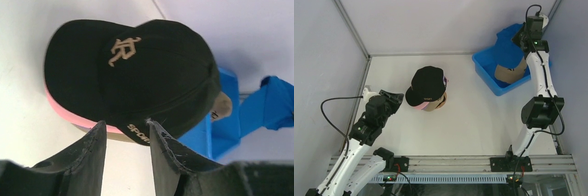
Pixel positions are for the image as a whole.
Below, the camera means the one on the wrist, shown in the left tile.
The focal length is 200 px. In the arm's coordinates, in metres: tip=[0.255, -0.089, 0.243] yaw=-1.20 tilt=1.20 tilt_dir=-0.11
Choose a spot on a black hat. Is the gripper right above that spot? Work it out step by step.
Black hat: pixel (134, 75)
Spot straight below the gripper: (10, 124)
Gap right in the image ≈ 0.074 m
Gap up in the image ≈ 0.058 m
Image right, in the arm's axes = (cos(yaw), sin(yaw)) = (cos(-1.20), sin(-1.20)) = (0.362, -0.932)
Image up, in the arm's axes = (-sin(yaw), cos(yaw)) = (0.932, 0.362)
Move = gap right × image right + gap up × image up = 0.074 × (0.362, -0.932) + 0.058 × (0.932, 0.362) = (0.081, -0.048) m
Target = tip + move = (0.255, -0.089) + (0.081, -0.048) = (0.336, -0.137) m
Length of the move = √(0.081² + (-0.048)²) = 0.094 m
Lined up (within 0.02 m)? 0.094 ≥ 0.02, so no
